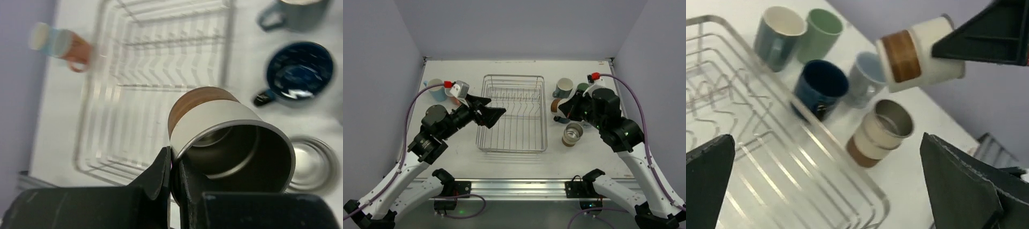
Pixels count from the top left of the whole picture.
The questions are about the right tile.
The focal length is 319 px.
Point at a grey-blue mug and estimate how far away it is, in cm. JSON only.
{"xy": [778, 38], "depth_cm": 54.5}
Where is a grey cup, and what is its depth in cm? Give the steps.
Position in the image: (865, 77)
Endpoints: (863, 108), (870, 52)
Size in pixels = √((870 - 863)² + (108 - 52)²) = 56 px
Actual size ≈ 11.5 cm
Distance from the camera = focal length · actual size / size in pixels = 319 · 11.5 / 56 = 65.5 cm
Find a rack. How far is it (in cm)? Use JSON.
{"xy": [698, 116], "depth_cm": 50.4}
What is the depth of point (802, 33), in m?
0.56
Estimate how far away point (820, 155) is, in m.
0.56
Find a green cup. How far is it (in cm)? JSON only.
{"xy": [823, 34], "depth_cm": 61.2}
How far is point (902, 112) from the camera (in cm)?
54.2
